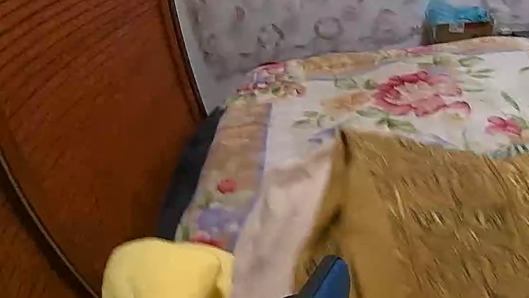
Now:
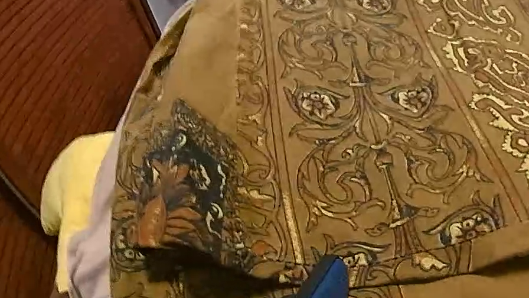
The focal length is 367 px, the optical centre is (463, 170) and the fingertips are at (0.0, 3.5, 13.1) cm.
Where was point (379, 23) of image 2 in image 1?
[495, 241]
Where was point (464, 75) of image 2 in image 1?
out of view
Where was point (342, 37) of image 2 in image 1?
[471, 259]
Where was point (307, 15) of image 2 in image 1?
[441, 236]
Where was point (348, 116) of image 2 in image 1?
out of view
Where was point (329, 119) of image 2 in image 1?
out of view
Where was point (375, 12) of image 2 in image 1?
[491, 229]
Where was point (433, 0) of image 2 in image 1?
out of view
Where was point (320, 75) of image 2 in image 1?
out of view
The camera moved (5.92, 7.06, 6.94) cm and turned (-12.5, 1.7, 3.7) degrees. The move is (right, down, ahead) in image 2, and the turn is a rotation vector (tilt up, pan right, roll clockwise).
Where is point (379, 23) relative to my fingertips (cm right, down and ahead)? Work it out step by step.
In image 1: (495, 241)
Lens distortion: too large to triangulate
Depth ~ 17.2 cm
Right of the camera ~ -4.2 cm
Down from the camera ~ -7.5 cm
From the fingertips = (right, down, depth) - fingertips = (-4.2, -7.5, 17.2) - (0.0, 3.5, 13.1) = (-4.2, -11.0, 4.1) cm
If I closed now, would that point be between the fingertips? no
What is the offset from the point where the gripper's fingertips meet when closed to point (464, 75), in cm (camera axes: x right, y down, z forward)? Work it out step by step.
In image 1: out of view, so can't triangulate
Depth ~ 16.5 cm
Right of the camera = (x - centre x) * depth / focal length = (464 - 463) * 16.5 / 367 = 0.0 cm
Down from the camera = (y - centre y) * depth / focal length = (75 - 170) * 16.5 / 367 = -4.3 cm
From the fingertips = (right, down, depth) - fingertips = (0.0, -4.3, 16.5) - (0.0, 3.5, 13.1) = (0.0, -7.8, 3.4) cm
If I closed now, would that point be between the fingertips? no
